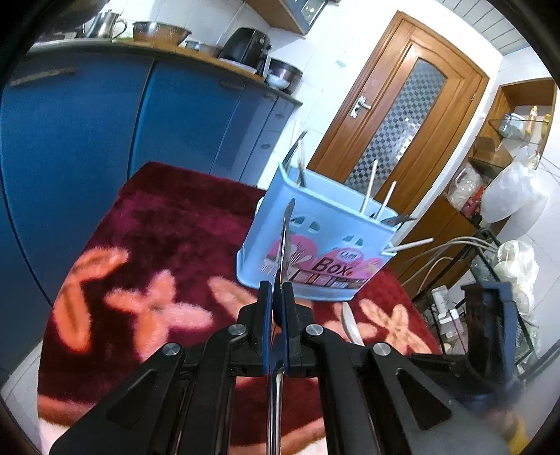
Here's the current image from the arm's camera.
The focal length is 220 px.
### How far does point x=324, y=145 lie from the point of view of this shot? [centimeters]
I'd say 145 centimeters.

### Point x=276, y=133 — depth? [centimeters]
Around 141 centimeters.

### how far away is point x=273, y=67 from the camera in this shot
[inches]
Around 42 inches.

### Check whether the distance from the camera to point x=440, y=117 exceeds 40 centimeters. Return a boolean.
True

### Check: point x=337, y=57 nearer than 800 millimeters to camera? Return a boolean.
False

